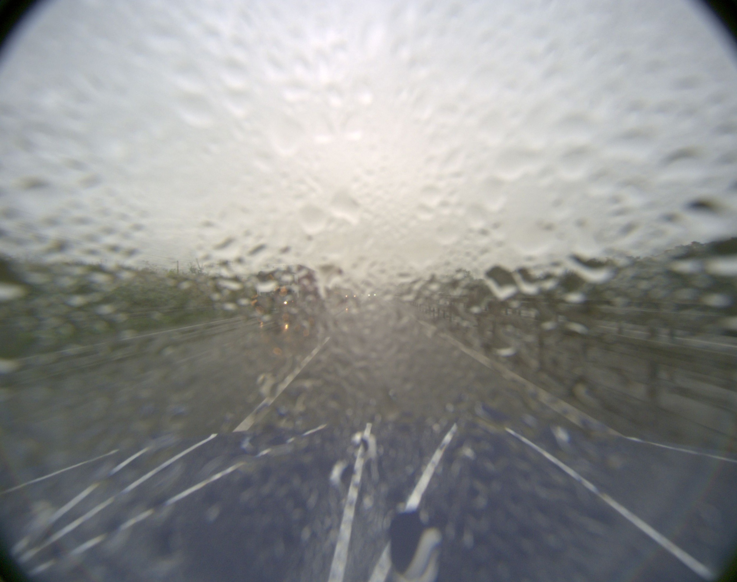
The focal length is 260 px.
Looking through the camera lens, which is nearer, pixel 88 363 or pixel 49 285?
pixel 88 363

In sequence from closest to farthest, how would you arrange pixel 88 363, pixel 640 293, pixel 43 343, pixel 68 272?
pixel 88 363 < pixel 43 343 < pixel 68 272 < pixel 640 293

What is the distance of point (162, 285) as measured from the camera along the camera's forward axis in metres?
23.5

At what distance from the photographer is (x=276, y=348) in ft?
25.5

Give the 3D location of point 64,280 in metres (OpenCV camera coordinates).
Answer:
(-19.06, -0.83, 16.12)

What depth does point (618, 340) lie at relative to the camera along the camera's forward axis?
7.86 metres

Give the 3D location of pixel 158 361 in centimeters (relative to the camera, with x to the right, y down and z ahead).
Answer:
(-517, 165, 634)

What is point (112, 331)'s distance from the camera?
1196 centimetres

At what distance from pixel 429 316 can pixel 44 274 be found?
23680 mm

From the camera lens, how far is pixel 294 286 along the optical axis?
66.5ft

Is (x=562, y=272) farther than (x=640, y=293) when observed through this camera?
Yes

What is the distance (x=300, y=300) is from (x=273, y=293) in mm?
2870

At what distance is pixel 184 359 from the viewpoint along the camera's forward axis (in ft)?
22.2

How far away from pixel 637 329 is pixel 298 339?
27.7ft

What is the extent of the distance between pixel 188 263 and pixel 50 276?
1559 cm

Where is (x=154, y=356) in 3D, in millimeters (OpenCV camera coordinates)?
(-5801, 1690, 6974)

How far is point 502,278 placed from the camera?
194ft

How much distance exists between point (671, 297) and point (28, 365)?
42332 millimetres

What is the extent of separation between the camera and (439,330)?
10506 millimetres

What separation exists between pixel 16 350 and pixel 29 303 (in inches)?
250

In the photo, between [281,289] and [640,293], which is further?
[640,293]

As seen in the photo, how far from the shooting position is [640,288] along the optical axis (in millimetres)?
27680

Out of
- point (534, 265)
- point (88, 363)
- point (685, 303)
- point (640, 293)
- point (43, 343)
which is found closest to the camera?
point (534, 265)
